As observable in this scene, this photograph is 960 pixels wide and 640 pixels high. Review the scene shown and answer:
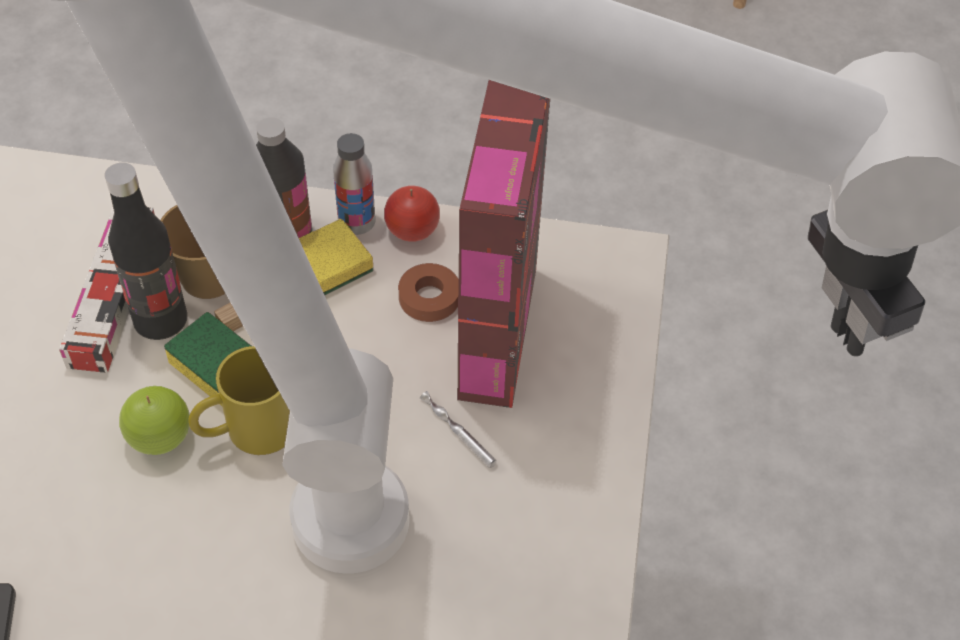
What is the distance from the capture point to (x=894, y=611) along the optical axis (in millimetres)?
2084

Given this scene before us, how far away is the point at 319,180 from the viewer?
8.572 feet

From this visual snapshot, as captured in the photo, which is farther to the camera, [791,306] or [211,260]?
[791,306]

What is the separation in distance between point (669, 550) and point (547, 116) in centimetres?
102.5

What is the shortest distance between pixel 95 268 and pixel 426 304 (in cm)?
36.8

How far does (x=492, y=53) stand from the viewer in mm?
800

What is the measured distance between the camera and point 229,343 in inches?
56.35

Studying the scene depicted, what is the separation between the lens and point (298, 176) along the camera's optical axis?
1.47 metres

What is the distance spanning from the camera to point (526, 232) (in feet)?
4.04

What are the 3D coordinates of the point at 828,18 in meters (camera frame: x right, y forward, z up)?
(0.761, 2.936, 0.659)

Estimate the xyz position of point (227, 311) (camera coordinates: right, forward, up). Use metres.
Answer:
(-0.276, 1.470, 0.009)

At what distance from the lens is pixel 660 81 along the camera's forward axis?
81.8 cm

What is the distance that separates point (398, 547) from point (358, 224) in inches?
16.36

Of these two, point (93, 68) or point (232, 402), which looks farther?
point (93, 68)

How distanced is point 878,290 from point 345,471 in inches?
18.75

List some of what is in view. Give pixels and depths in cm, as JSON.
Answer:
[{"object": "box", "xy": [499, 242], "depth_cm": 121.7}, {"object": "bottle", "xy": [143, 259], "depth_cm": 136.5}]

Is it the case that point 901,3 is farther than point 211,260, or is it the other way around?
point 901,3

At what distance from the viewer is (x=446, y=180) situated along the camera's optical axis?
2620 millimetres
